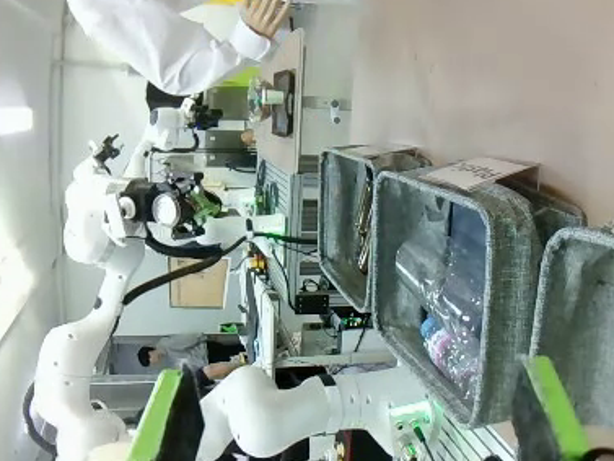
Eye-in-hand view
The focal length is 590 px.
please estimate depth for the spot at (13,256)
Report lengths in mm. Approx. 3944 millimetres.
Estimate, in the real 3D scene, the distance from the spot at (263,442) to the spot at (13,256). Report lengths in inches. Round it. Approx. 142 inches.
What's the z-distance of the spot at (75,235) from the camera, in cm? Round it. Approx. 110 centimetres.
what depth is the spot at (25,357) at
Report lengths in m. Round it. Approx. 4.00 metres.
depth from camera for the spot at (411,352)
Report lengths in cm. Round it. Approx. 70 centimetres.
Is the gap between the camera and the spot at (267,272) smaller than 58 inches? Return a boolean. False
